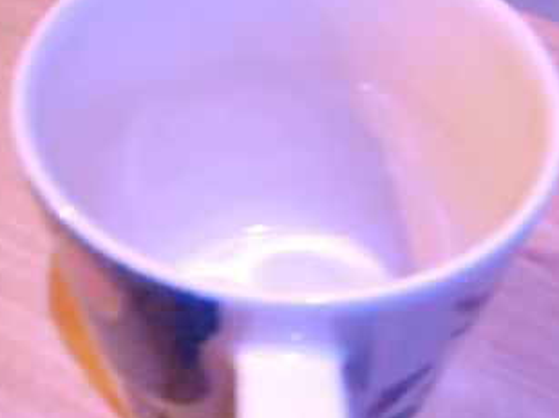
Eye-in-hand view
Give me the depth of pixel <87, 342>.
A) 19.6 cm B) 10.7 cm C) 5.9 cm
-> A
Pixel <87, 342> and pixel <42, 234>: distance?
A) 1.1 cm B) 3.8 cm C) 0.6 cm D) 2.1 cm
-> B
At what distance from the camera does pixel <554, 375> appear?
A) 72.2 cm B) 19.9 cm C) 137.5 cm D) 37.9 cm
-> B
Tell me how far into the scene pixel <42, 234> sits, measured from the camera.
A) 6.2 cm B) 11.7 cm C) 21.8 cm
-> C
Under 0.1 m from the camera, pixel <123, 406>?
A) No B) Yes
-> A
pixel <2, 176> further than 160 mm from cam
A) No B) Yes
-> B
